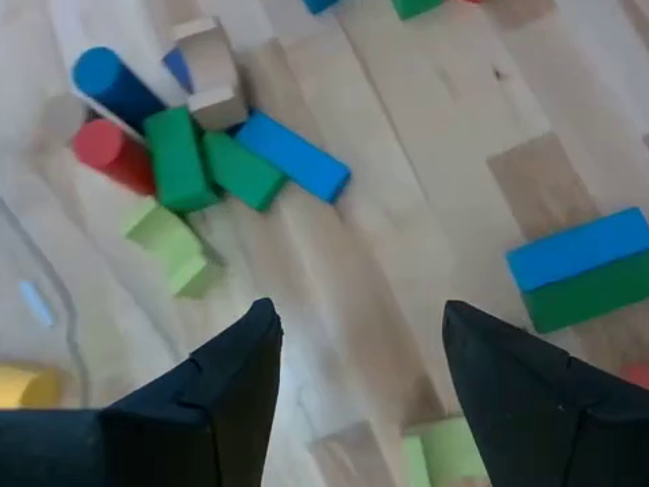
For alignment with the green bar at (599, 287), what lateral step should the arm take?
=> Right by 14.5 centimeters.
Fingertips: closer than 11 centimeters to the blue bar at (583, 249)?
=> No.
What depth does the camera see the green bar at (599, 287) at?
=> 24.3 centimeters.
